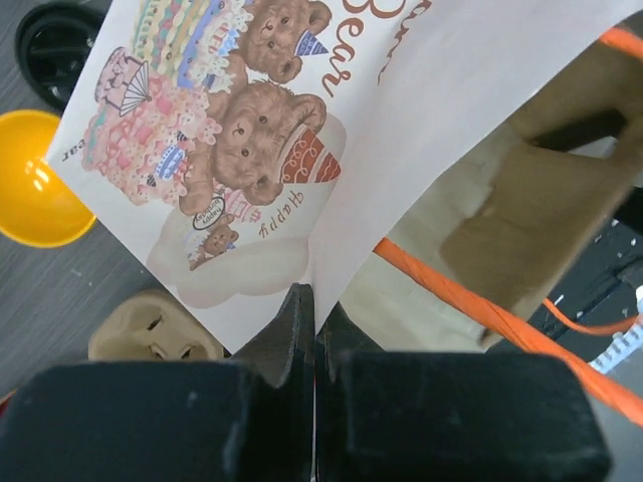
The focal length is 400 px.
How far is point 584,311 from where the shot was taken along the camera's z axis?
39.3cm

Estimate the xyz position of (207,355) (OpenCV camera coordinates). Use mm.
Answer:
(-102, 100, 350)

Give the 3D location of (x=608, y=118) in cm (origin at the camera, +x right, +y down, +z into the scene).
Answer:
(11.1, -4.8, 15.1)

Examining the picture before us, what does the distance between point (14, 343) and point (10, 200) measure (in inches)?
6.71

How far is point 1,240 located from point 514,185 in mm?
461

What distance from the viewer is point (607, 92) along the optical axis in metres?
0.15

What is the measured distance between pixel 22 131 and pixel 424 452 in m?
0.41

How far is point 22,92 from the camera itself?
0.36 meters

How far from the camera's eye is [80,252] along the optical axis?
0.39 metres

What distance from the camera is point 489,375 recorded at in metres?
0.03

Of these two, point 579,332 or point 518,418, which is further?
point 579,332

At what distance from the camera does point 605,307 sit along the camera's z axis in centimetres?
39.2

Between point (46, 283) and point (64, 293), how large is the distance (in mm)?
21

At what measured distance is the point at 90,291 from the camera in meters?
0.40

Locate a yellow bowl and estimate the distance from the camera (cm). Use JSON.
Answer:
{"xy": [30, 190], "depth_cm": 34.7}

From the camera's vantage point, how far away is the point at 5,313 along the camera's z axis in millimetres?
405

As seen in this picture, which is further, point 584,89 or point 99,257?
point 99,257

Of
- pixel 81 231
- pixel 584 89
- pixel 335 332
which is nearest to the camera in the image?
pixel 335 332
